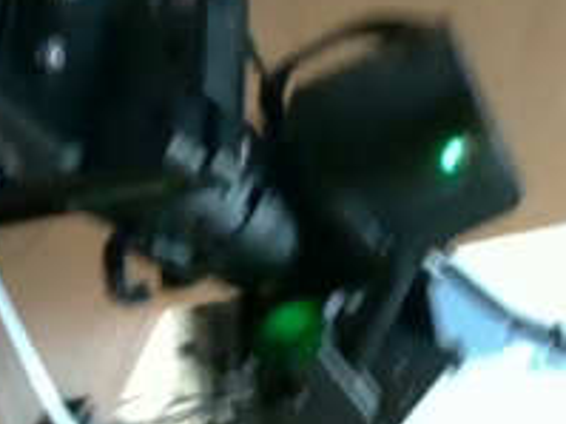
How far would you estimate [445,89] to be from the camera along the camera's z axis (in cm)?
28.0

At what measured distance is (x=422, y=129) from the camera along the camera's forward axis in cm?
28.3

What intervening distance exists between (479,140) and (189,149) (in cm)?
10.0

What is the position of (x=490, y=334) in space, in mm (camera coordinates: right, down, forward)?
(82, 48, 363)

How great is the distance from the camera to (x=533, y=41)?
923 mm

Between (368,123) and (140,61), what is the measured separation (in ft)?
0.265

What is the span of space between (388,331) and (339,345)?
0.021 m

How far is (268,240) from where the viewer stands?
0.298 metres

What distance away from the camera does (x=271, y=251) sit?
303 millimetres

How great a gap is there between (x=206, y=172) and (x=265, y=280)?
0.091 m

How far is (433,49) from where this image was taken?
0.286m

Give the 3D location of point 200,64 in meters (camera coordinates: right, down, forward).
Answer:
(-0.021, -0.038, 0.235)

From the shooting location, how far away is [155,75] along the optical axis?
0.237 m

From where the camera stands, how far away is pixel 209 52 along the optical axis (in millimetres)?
237

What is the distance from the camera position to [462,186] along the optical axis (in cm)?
29.5

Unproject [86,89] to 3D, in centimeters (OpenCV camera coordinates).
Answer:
(-4.8, -3.0, 22.8)

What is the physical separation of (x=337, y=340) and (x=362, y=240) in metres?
0.040

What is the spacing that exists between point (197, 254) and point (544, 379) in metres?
0.157
